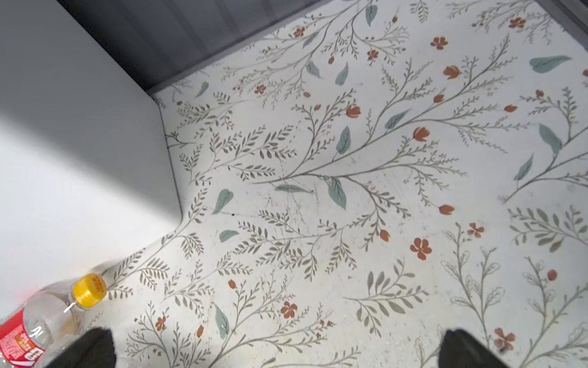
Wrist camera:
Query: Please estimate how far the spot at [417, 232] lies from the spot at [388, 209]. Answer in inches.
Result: 1.2 inches
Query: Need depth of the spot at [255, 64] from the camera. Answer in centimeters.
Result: 44.6 centimeters
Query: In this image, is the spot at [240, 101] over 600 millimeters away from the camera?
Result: No
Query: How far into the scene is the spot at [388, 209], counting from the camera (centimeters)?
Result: 32.2 centimeters
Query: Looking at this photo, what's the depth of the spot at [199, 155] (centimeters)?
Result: 41.6 centimeters
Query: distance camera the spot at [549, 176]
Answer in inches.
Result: 11.5 inches
